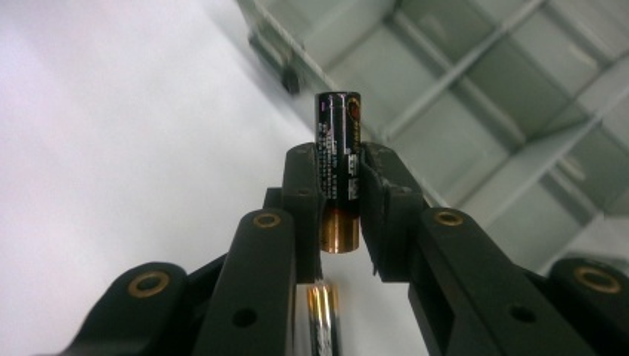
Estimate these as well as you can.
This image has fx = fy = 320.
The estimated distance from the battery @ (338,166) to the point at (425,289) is 4 cm.
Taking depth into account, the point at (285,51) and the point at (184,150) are 7 cm apart.
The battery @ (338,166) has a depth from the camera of 9 cm.
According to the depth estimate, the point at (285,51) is 13 cm from the camera.
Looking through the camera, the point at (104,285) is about 16 cm away.
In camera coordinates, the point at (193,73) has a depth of 17 cm.
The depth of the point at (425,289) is 7 cm.
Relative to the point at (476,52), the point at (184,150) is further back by 4 cm.
